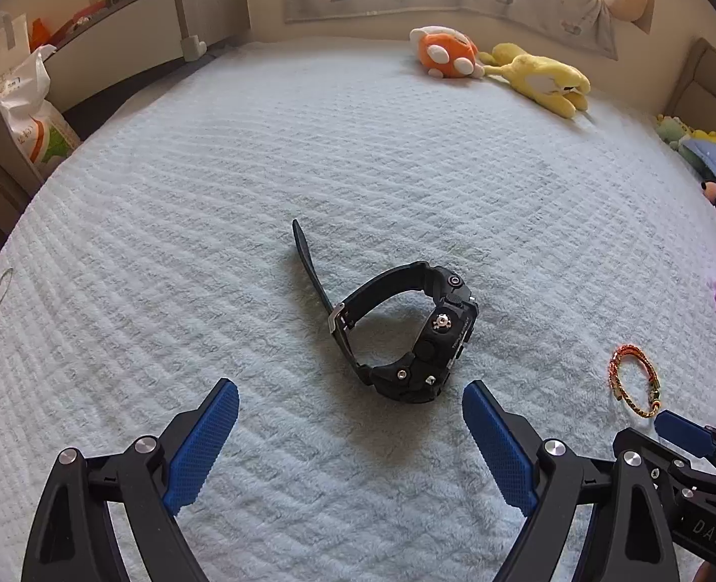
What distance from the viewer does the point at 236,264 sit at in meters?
0.190

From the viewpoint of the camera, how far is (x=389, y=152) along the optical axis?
0.267 m

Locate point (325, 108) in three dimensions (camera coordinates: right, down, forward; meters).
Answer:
(-0.039, -0.226, 0.332)

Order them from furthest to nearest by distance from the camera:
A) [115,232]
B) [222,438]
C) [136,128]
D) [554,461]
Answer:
[136,128], [115,232], [222,438], [554,461]

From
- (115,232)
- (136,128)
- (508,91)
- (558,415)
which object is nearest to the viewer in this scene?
(558,415)

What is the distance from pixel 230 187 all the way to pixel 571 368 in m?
0.287

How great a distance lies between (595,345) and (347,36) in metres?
0.964

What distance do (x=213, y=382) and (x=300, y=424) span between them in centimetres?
5.2

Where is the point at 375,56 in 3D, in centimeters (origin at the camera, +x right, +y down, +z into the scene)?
(4.0, -50.5, 52.2)

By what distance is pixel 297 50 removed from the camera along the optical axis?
1.894 feet

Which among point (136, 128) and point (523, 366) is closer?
point (523, 366)

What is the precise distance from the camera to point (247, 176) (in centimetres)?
24.5

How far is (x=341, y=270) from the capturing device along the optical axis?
0.620ft

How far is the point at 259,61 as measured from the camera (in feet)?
1.725

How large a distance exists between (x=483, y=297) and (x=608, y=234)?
7.25 inches

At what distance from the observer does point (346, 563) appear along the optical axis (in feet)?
0.319

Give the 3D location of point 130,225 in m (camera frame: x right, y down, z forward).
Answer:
(-0.200, -0.060, 0.214)

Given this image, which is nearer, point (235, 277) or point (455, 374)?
point (455, 374)

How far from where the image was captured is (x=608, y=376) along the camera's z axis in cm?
14.4

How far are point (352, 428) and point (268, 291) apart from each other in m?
0.093

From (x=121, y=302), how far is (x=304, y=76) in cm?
45.6

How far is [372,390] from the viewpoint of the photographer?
0.147 meters

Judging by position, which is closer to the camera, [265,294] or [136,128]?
[265,294]
